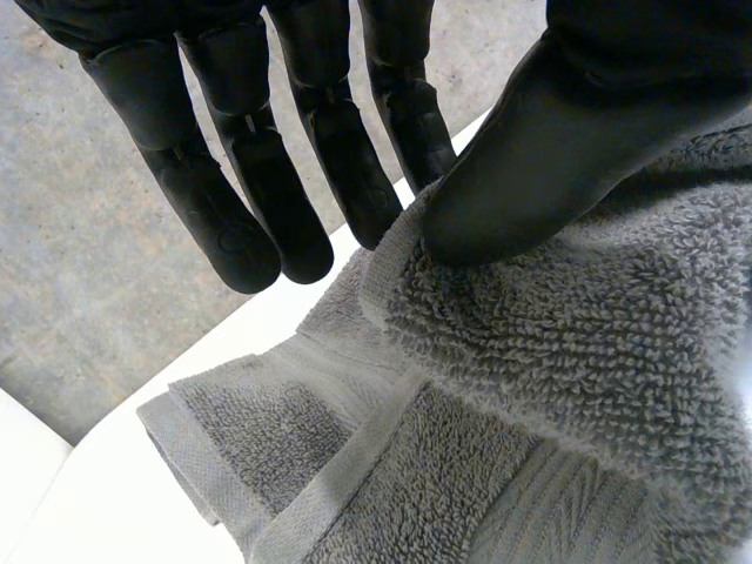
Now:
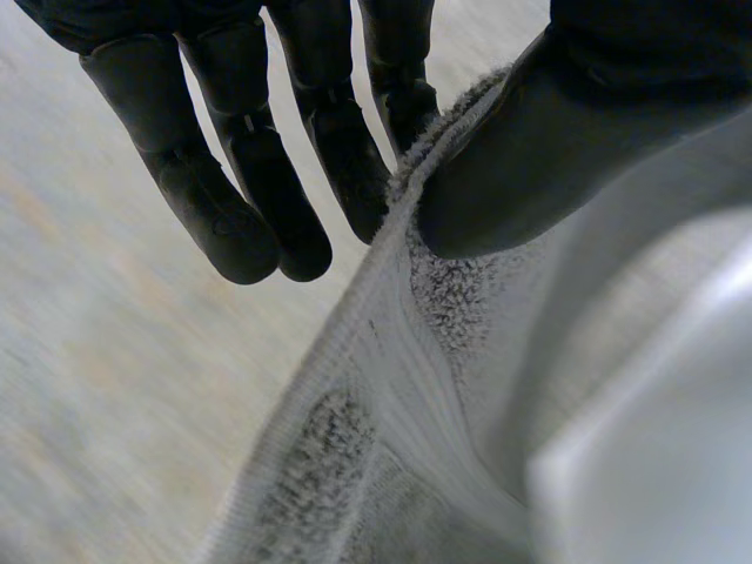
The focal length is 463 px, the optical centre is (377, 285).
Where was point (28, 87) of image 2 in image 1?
out of view
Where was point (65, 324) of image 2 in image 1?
out of view
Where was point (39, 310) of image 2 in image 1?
out of view
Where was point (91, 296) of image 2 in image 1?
out of view
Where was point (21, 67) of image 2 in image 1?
out of view
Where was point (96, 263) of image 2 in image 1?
out of view
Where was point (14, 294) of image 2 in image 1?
out of view
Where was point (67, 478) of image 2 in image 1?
out of view
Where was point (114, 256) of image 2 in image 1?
out of view
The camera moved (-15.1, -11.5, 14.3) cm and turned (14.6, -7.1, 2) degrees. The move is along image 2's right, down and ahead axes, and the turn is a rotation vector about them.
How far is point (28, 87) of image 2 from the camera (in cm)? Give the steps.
Same point in image 1: out of view, so can't triangulate
Depth by eye: about 48.6 cm
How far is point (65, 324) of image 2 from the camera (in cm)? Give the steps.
Same point in image 1: out of view, so can't triangulate
Depth by eye: about 47.1 cm
